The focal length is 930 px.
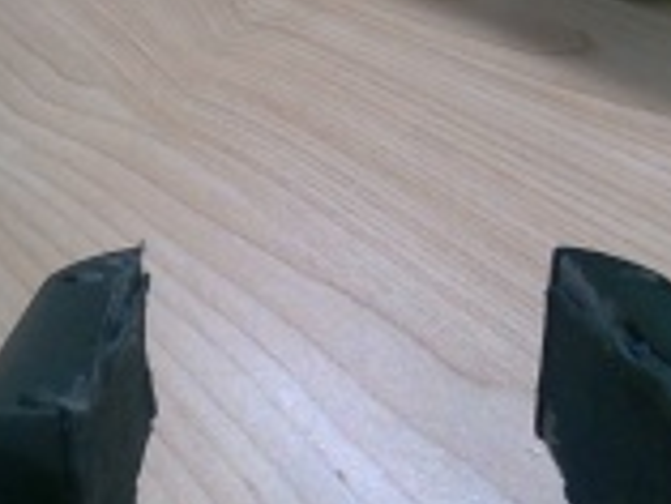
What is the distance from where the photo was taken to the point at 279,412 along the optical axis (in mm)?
193

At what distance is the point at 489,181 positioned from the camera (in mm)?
224

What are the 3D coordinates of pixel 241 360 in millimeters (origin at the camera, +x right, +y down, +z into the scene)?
(-21, 24, 203)

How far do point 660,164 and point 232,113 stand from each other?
11.1 centimetres

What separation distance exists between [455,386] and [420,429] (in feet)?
0.04

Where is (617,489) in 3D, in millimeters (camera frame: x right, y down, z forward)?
(26, 22, 88)

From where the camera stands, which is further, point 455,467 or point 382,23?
point 382,23

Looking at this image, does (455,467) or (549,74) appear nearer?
(455,467)

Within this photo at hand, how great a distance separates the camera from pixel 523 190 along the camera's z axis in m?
0.22

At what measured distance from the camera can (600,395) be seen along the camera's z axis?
0.09 m

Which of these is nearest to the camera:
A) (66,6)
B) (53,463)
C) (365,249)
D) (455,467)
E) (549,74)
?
(53,463)

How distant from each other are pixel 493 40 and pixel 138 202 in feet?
0.34

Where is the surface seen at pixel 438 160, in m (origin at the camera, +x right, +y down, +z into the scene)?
(0.025, -0.022, 0.231)

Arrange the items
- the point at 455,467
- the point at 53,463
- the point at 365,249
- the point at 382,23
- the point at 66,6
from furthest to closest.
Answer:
the point at 66,6
the point at 382,23
the point at 365,249
the point at 455,467
the point at 53,463

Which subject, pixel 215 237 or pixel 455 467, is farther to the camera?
pixel 215 237

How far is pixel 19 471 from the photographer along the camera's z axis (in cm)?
7.0

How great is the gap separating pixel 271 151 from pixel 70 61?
85 mm

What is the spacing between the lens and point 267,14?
0.28 metres

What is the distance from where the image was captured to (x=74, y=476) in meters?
0.07

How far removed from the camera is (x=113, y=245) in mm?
233

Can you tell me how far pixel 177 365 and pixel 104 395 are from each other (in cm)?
13.0

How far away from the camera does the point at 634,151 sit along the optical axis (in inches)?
8.74

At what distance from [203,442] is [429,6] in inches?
5.77
